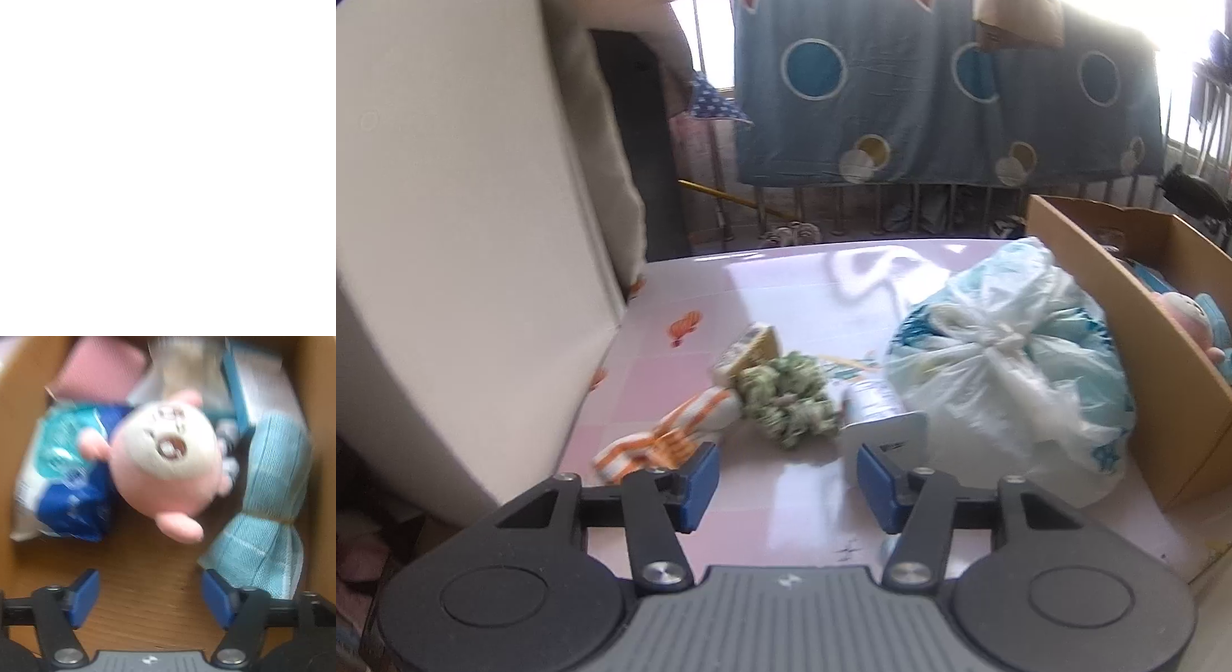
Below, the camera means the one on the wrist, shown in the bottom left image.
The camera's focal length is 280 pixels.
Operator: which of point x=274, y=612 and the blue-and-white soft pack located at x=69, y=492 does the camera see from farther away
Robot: Farther: the blue-and-white soft pack located at x=69, y=492
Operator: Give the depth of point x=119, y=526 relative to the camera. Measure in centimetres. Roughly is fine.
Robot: It's about 26 centimetres away.
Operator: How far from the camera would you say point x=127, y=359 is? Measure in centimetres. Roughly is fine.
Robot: Maybe 30 centimetres.
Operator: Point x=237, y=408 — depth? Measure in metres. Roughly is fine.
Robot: Estimated at 0.28 metres.
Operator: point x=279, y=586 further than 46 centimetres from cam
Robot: No
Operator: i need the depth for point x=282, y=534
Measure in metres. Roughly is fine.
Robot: I'd say 0.20 metres.
